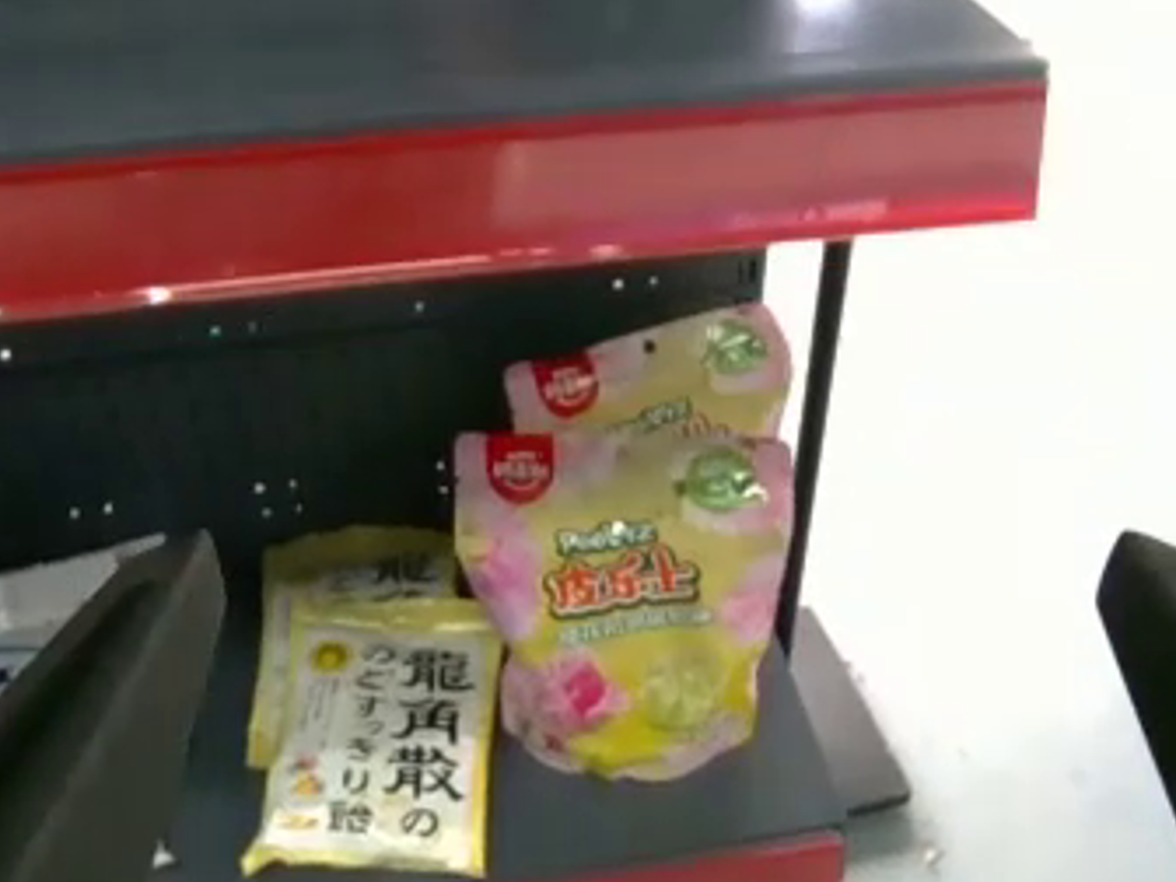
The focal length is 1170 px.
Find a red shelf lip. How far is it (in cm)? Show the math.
Position in the image: (85, 239)
Endpoints: (240, 147), (254, 294)
Apparent size = sqrt((254 - 240)^2 + (294 - 147)^2) = 148 px
Actual size: about 3.8 cm
Distance from the camera = focal length * actual size / apparent size = 1170 * 3.8 / 148 = 30.0 cm
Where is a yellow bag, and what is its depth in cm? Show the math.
Position in the image: (379, 775)
Endpoints: (284, 731), (486, 746)
Apparent size = sqrt((486 - 284)^2 + (746 - 731)^2) = 203 px
Actual size: about 11.6 cm
Distance from the camera = focal length * actual size / apparent size = 1170 * 11.6 / 203 = 66.9 cm
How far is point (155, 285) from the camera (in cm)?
31.8
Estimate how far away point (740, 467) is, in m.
0.568
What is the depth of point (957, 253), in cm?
200.6
